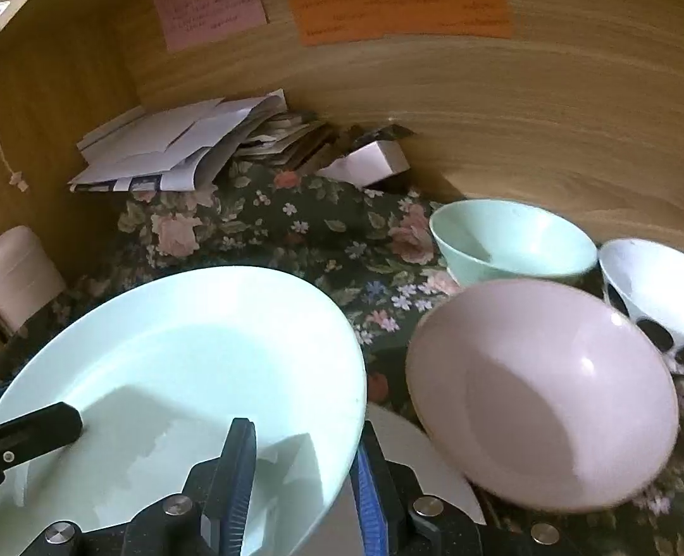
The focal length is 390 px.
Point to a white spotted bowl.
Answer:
(669,298)

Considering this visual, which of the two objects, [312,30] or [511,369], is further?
[312,30]

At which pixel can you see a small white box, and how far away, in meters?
(371, 162), 0.341 meters

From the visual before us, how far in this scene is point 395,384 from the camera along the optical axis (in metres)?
0.252

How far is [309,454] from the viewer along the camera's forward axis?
11.2 cm

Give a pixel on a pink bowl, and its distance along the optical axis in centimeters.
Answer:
(542, 393), 21.8 centimeters

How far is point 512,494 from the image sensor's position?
134 millimetres

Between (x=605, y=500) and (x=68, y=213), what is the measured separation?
1.756ft

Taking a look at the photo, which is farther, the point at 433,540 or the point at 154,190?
the point at 154,190

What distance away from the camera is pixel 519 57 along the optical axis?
0.941ft

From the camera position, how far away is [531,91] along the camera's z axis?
0.302 meters

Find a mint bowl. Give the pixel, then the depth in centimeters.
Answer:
[510,241], 35.3 centimeters

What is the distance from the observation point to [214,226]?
1.154ft

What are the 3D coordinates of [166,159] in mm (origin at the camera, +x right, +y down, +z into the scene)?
(-150, -110, 310)

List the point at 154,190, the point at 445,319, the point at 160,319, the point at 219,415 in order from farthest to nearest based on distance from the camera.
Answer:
the point at 154,190
the point at 445,319
the point at 160,319
the point at 219,415

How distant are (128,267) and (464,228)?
0.364m

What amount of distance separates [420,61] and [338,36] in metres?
0.083

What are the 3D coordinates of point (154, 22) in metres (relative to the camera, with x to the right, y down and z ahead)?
(-0.218, -0.337, 0.378)

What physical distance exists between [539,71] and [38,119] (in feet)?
1.707

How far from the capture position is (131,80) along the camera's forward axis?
0.441m

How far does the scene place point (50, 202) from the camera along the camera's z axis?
1.168ft
